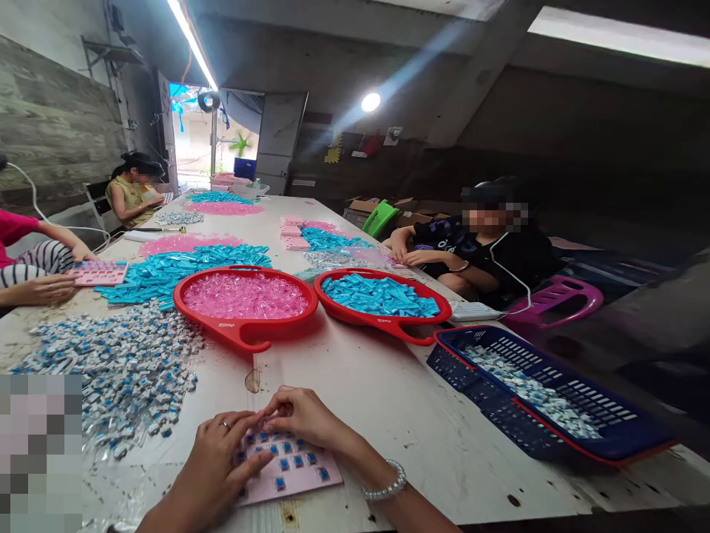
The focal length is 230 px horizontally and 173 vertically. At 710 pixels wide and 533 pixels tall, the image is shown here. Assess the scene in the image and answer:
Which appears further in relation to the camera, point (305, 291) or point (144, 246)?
point (144, 246)

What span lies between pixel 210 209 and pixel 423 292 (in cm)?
133.9

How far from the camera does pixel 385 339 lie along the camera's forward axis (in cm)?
65.2

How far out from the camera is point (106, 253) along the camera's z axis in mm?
571

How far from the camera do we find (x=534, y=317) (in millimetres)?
2319

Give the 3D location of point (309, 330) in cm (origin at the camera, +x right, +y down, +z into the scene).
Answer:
(-9.9, 19.3, 52.8)

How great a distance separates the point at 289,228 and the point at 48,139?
1.537 metres

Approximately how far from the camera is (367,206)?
3.511 meters

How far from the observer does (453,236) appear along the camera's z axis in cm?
133.4

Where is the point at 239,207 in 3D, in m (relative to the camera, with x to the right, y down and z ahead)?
(-0.756, -0.546, 1.430)

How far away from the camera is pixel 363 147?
3725 mm

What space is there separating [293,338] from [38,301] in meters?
0.610

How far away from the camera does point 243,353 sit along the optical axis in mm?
432

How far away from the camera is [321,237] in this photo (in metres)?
1.179

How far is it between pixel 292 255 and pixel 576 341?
2676 mm

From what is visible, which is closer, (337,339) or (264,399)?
(264,399)

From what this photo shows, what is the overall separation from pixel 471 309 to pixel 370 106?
12.510ft

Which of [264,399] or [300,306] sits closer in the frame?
[264,399]

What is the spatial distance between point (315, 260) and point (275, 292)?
0.397 meters

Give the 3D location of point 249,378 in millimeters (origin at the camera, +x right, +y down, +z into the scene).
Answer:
(-186, 279, 394)

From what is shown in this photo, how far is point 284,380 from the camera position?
0.423 m
